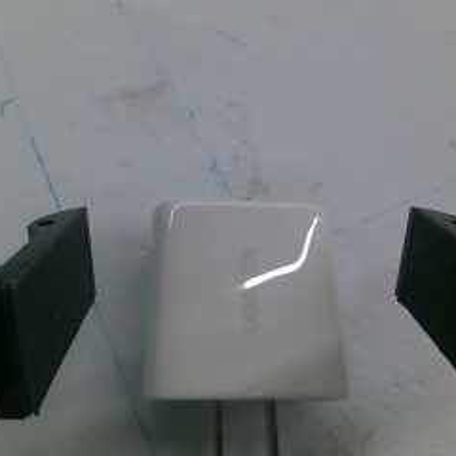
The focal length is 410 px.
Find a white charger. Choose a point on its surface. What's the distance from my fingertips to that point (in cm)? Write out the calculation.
Where the fingertips would meet: pixel (246, 251), depth ≈ 11.2 cm
White charger: pixel (244, 342), depth ≈ 9.0 cm
Ahead = object depth − fingertip depth = 9.0 − 11.2 = -2.2 cm
Right of the fingertips ≈ -0.3 cm
Down from the fingertips ≈ 1.9 cm
Distance = √(ahead² + right² + down²) = √((-2.2)² + (-0.3)² + 1.9²) = 2.9 cm
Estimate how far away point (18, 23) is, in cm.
17.1
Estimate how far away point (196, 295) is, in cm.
9.4
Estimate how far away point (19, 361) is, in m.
0.069
